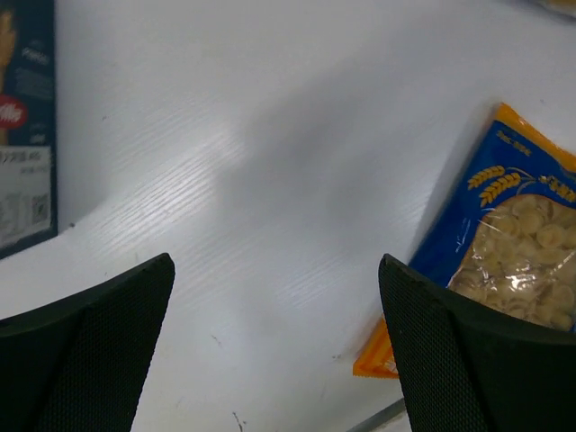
1. Check whether the distance from the camera to point (184, 210) exceeds 60 cm. Yes or no?
no
2. Can you tell how far the red logo near (11, 112) is from the camera? Give it in centimeters. Roughly is fine. Digits only.
23
3. Is point (207, 214) located more distant from the camera compared to point (11, 204)? Yes or no?
yes
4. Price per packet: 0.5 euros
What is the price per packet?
0.5 euros
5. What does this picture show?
It shows a gripper's two black fingers above a pale surface, with a blue and orange packet on the right and part of a dark package on the left.
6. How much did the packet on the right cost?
I can't tell from the photo.
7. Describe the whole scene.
Two black gripper fingers reach in from the bottom of the view over a plain whitish surface. On the right is a blue and orange packet with a wheat-ear design and pale, round pieces showing on its front. On the left, a dark, blurry package with a red spot and a pale lower part is partly in view.
8. Please determine how far apart the red logo near (11, 112) and point (15, 284) are. Give it in centimeters. Roughly is fine. Digits only.
16
